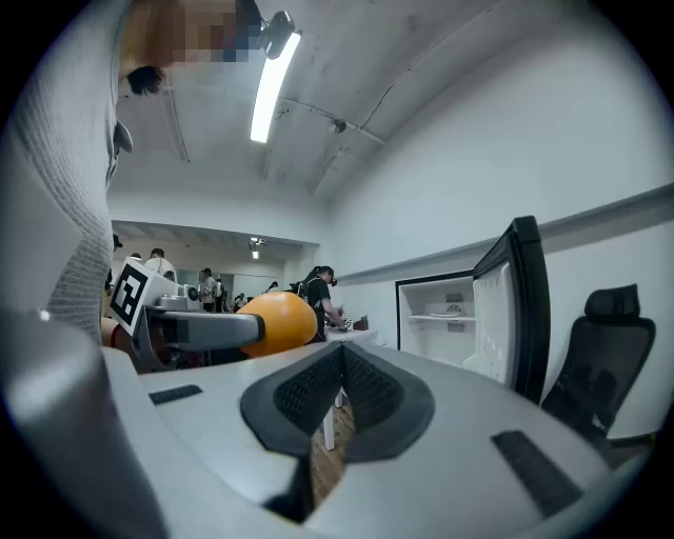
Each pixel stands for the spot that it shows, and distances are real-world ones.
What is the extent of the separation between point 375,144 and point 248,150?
6.448ft

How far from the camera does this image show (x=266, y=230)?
8.077ft

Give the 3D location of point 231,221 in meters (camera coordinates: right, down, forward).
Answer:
(-1.719, -0.711, 2.203)

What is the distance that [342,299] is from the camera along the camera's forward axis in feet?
8.34

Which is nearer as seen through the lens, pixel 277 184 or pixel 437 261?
pixel 437 261

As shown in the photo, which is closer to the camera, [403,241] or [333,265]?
[403,241]

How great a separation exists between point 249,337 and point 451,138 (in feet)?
5.92

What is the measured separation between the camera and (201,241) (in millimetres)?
4599

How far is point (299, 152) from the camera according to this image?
2.09 metres

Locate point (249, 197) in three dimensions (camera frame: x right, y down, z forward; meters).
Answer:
(-1.530, -1.170, 2.372)

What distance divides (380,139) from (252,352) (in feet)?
7.63

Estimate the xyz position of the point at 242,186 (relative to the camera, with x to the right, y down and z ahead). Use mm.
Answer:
(-1659, -1368, 2330)

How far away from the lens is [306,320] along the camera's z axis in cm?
14.5

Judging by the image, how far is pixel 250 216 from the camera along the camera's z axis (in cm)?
235.5

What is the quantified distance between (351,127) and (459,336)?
219.8 cm

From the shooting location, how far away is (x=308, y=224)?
2.82 metres

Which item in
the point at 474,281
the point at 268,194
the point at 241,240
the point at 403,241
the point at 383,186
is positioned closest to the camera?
the point at 474,281

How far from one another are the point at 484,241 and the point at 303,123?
2327 mm

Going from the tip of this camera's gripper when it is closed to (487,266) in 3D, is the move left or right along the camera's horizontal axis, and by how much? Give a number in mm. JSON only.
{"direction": "right", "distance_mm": 344}

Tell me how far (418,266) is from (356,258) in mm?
922

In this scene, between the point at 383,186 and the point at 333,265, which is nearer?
the point at 383,186

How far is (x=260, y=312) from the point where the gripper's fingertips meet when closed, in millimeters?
74

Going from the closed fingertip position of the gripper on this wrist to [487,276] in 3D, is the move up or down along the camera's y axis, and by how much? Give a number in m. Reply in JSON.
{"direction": "up", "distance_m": 0.030}

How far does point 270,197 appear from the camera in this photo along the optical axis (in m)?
2.54

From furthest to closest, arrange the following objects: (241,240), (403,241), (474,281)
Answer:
(241,240) → (403,241) → (474,281)

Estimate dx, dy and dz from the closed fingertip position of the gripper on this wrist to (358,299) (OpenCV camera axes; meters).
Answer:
(0.277, 0.411, 2.068)

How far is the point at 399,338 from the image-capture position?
72.2 cm
